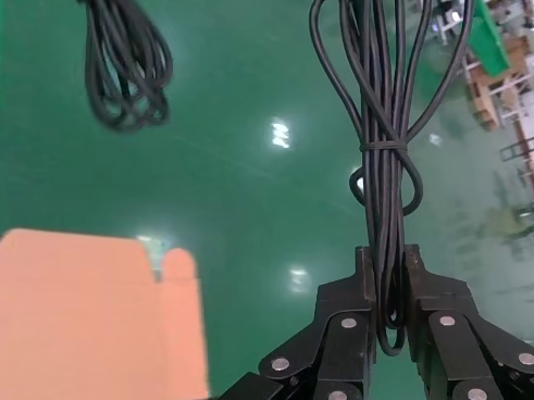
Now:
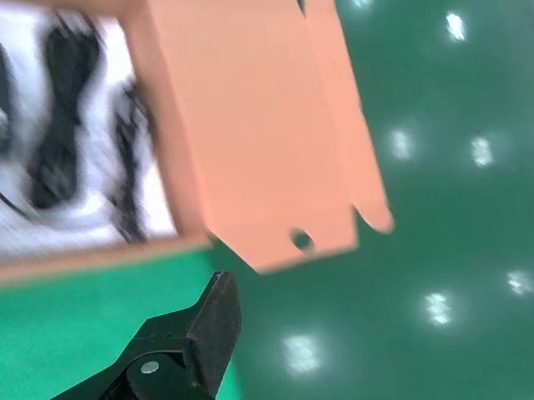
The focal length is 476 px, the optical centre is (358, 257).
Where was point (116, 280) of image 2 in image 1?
out of view
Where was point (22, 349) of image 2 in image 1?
out of view
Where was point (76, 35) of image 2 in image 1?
out of view
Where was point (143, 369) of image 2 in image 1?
on the gripper
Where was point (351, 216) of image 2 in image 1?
out of view
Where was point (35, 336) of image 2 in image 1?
out of view
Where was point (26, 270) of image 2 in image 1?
out of view
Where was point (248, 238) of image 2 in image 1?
out of view
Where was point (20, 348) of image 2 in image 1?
out of view
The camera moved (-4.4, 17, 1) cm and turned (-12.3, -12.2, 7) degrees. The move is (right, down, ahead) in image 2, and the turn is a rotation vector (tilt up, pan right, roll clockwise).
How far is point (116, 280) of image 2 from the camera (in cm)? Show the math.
Match in image 1: out of view, so can't triangulate
Depth ≈ 41.9 cm
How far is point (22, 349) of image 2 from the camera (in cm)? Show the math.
Match in image 1: out of view, so can't triangulate
Depth ≈ 36.1 cm
